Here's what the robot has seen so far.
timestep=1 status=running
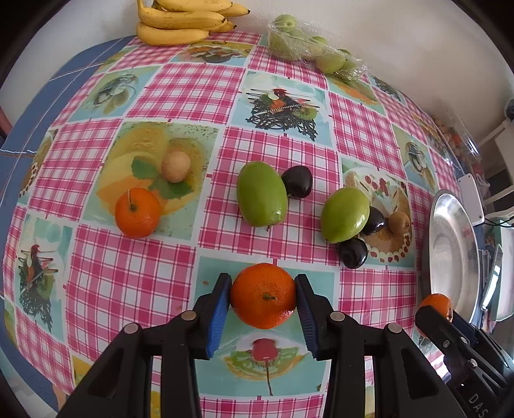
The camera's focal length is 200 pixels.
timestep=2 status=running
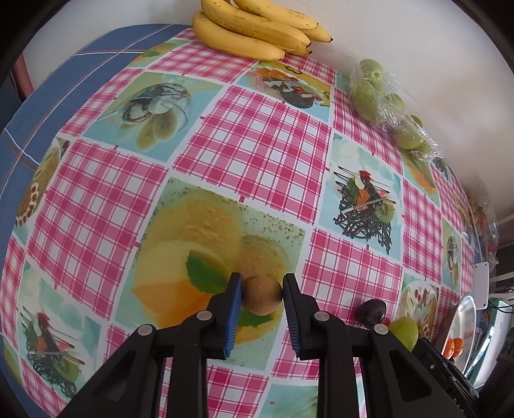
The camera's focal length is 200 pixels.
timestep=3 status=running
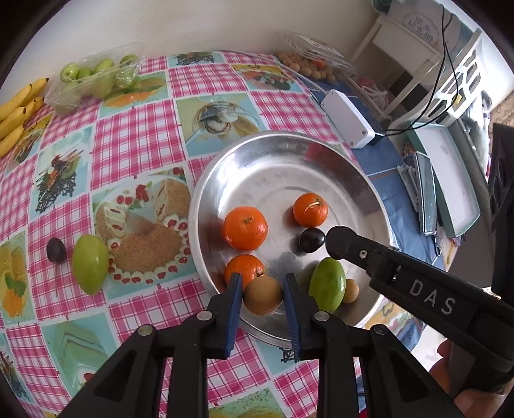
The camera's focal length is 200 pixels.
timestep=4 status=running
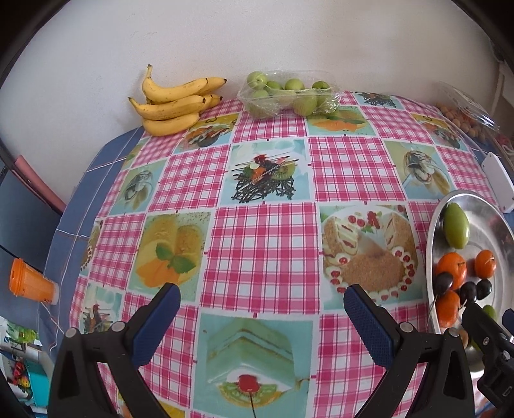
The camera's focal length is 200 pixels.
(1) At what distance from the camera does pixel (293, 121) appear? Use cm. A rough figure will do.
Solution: 30 centimeters
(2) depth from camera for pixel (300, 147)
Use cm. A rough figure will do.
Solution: 27 centimeters
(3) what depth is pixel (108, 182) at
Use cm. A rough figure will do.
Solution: 36 centimeters
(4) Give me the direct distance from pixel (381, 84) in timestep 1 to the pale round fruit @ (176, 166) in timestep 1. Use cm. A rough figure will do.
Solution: 46 centimeters
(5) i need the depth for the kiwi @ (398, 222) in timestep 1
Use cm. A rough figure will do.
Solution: 17 centimeters
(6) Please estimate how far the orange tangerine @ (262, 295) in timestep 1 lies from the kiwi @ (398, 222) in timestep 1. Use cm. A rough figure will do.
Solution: 16 centimeters
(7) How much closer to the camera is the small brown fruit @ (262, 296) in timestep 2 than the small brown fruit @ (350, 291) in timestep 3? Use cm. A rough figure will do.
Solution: 7 centimeters
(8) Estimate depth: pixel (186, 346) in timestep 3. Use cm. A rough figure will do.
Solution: 6 centimeters
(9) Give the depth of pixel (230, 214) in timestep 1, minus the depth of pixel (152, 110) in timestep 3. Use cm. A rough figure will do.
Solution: -5 centimeters
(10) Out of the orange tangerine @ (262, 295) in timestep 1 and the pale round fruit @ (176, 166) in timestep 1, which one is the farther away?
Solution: the pale round fruit
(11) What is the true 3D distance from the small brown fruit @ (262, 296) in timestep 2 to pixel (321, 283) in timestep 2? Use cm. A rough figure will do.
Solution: 6 centimeters
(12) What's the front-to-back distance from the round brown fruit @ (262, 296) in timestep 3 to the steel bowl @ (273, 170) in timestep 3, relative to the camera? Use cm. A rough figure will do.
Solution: 12 centimeters
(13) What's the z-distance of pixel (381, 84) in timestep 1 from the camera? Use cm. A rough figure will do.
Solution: 30 centimeters
